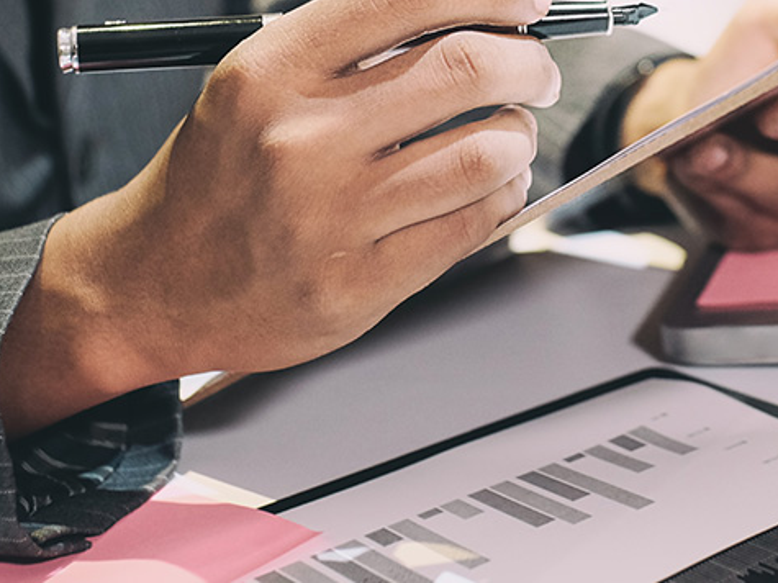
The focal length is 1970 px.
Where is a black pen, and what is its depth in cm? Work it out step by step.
Location: (235, 30)
Endpoints: (58, 49), (657, 10)
Apparent size = √((657 - 58)² + (49 - 10)²) = 600 px
Real size ≈ 14.8 cm
Depth = focal length × real size / apparent size = 1970 × 14.8 / 600 = 48.6 cm
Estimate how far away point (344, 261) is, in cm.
47.5
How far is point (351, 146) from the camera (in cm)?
46.5
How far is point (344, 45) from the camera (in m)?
0.461
